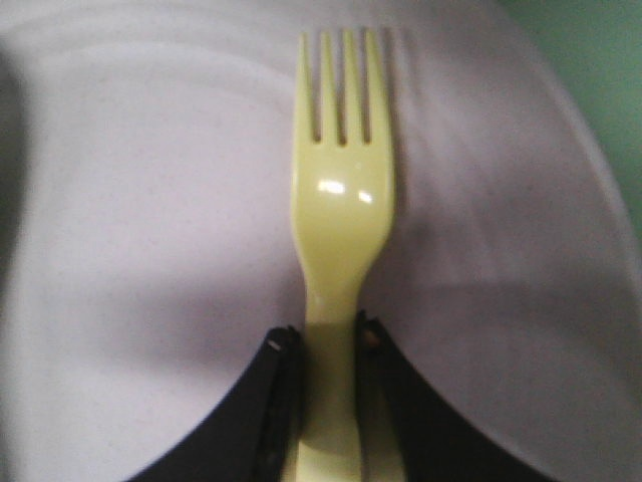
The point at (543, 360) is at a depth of 12 cm.
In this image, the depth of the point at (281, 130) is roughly 12 cm.
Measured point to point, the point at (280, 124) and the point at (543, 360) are 9 cm apart.
